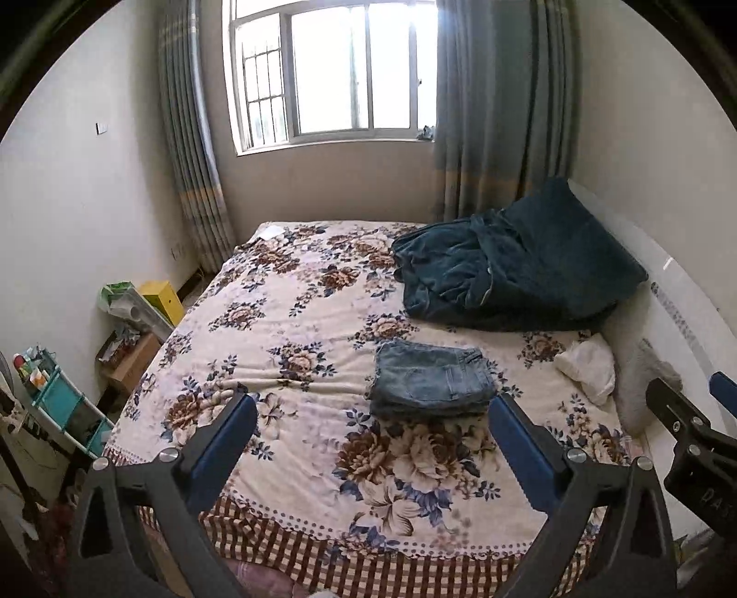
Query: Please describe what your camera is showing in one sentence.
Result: A bedroom with a flower-patterned bed by a curtained window, with folded denim and a dark bundled blanket on the bed and gripper arms in the foreground.
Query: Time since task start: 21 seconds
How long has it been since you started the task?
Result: It has been 21 seconds since I started the task.
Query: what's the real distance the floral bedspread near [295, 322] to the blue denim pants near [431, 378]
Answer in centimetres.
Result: ~56.1 centimetres
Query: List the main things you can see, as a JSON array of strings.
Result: ["bed", "floral bedspread", "folded denim", "dark blanket", "white cloth", "window", "curtains", "yellow box", "gripper arms"]
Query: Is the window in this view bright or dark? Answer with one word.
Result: Bright
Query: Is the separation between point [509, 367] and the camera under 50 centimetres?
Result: no
